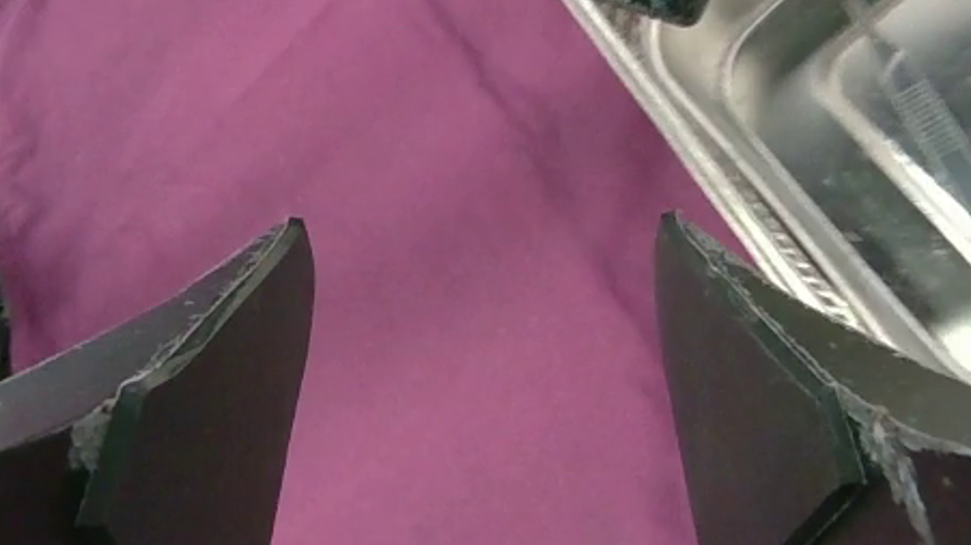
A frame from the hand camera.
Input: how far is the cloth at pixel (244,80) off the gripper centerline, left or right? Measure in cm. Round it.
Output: 12 to the left
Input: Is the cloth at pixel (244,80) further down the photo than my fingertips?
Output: no
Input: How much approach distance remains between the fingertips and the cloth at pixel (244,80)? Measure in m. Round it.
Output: 0.24
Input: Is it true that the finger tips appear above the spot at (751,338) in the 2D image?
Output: yes
